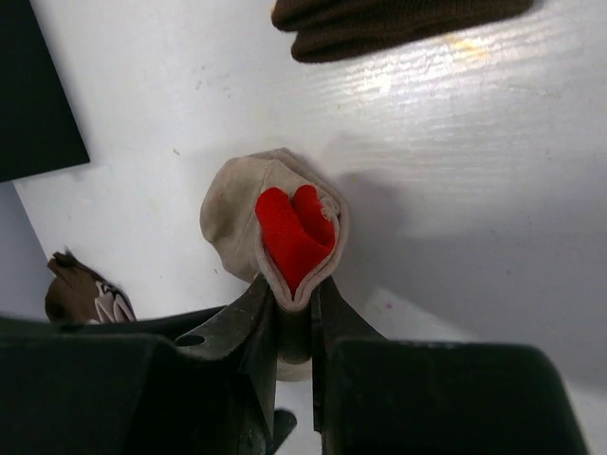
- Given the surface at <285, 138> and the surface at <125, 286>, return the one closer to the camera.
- the surface at <285, 138>
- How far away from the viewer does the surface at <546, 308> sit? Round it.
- 4in
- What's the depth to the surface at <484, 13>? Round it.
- 3in
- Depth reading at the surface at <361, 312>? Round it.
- 6in
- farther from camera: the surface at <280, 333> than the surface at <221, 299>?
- no
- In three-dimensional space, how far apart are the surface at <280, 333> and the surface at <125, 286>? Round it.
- 12in
